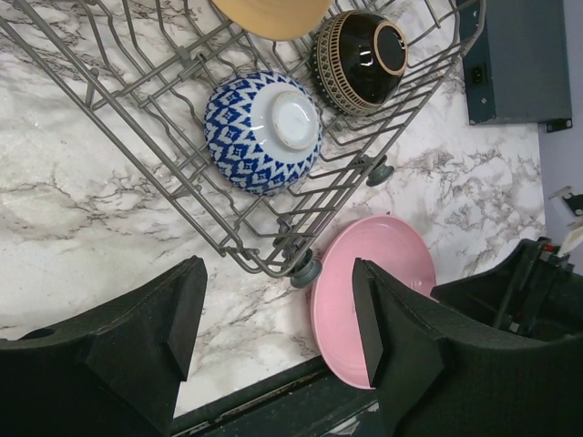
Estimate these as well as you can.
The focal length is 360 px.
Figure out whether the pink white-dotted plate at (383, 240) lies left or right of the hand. right
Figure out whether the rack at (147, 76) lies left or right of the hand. left
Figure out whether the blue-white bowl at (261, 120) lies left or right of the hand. left
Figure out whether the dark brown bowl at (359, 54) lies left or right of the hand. right
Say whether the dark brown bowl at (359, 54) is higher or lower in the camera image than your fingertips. Higher.
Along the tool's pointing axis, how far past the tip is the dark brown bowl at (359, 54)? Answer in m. 0.271
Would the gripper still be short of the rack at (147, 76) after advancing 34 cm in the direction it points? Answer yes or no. No.
